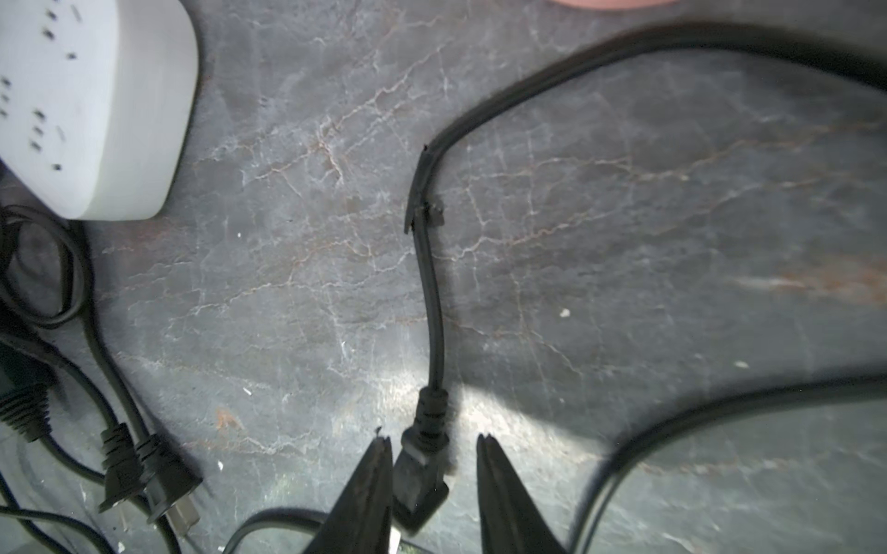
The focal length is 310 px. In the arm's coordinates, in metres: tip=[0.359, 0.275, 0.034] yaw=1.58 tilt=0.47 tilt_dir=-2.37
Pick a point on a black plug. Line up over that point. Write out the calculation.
Black plug: at (420, 470)
Going straight down, the gripper lands at: (449, 426)
Error right in the image ≈ -0.008 m
Error up in the image ≈ -0.012 m
Image right, in the arm's axes = (cos(yaw), sin(yaw)) = (cos(1.58), sin(1.58)) = (-0.009, 1.000)
Image up, in the arm's axes = (-sin(yaw), cos(yaw)) = (-1.000, -0.009)
Move = error right × image right + error up × image up = -0.008 × (-0.009, 1.000) + (-0.012) × (-1.000, -0.009) = (0.012, -0.008) m
Goal = tip + move = (0.359, 0.275) + (0.012, -0.008) = (0.371, 0.267) m
Distance to move = √(0.012² + (-0.008)²) = 0.014 m
Lined up before the move (within 0.02 m)? 0.014 < 0.02, so yes
